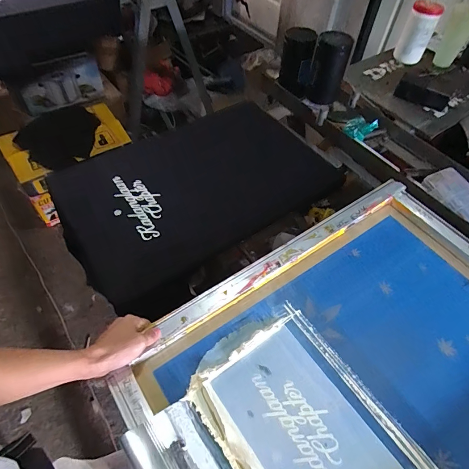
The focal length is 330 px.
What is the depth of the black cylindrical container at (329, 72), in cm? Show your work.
Edges: (338, 30), (321, 105)
Physical size ≈ 23.9 cm
Apparent size = sqrt((338 - 321)^2 + (105 - 30)^2) = 77 px
Distance from the camera = focal length * physical size / apparent size = 330 * 23.9 / 77 = 102.4 cm
